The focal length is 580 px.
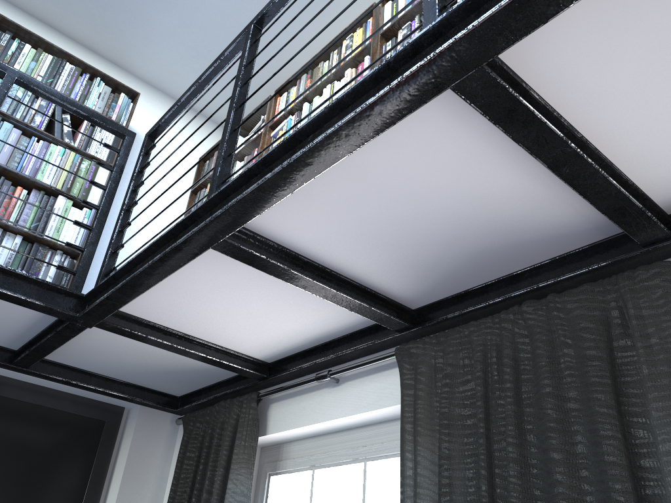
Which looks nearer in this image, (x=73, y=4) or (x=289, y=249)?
(x=289, y=249)

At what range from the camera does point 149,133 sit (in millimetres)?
2619

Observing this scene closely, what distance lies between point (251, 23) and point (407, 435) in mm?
1514

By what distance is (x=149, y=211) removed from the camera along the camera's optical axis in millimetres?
3658

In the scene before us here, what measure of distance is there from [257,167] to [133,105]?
7.86 feet

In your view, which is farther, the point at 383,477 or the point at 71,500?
the point at 71,500

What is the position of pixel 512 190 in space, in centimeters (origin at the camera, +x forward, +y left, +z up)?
(147, -45, 9)

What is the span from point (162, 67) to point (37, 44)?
0.80 metres

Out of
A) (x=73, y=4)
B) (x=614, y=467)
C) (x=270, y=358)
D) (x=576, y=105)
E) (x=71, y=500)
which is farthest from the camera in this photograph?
(x=73, y=4)

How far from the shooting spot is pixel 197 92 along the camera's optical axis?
238 cm

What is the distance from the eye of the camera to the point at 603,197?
4.46ft

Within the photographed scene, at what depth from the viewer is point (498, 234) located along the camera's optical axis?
1.64 meters

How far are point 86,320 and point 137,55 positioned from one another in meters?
2.23

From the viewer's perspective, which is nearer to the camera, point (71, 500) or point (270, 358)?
point (270, 358)

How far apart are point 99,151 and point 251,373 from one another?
1.60 metres

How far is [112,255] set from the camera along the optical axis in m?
2.31

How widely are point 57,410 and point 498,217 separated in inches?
100.0

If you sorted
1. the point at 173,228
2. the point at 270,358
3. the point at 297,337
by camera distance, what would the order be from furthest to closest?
the point at 270,358, the point at 297,337, the point at 173,228

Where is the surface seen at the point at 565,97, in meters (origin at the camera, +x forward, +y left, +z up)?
(1.20, -0.47, 0.27)

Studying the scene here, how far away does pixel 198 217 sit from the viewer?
1685 mm

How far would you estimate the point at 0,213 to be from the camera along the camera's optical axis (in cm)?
280

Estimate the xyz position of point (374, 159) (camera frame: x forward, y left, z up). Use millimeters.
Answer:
(1406, -94, 167)

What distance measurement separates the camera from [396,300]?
2035 mm
